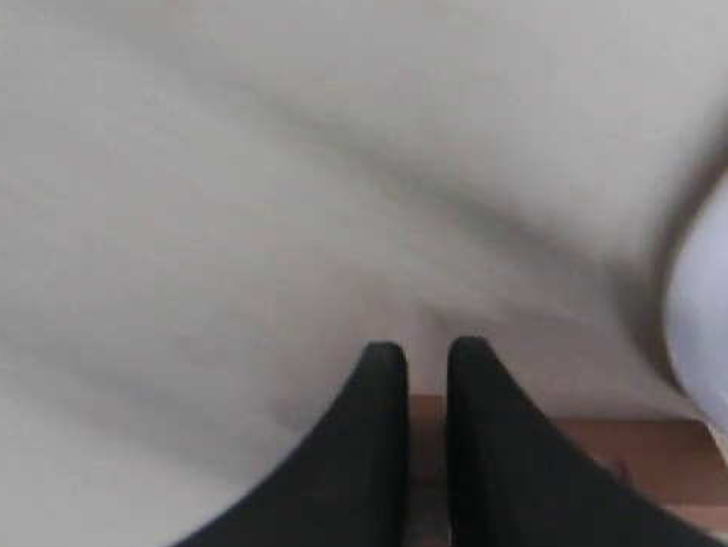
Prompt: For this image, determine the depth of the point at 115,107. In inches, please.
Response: around 5.5 inches

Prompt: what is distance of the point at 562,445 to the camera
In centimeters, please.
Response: around 8.4 centimeters

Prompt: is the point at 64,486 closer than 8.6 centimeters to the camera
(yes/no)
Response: no

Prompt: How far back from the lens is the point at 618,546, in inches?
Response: around 2.4 inches

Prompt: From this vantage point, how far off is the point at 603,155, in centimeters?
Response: around 13.2 centimeters

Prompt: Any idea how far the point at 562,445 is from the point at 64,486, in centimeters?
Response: around 12.6 centimeters

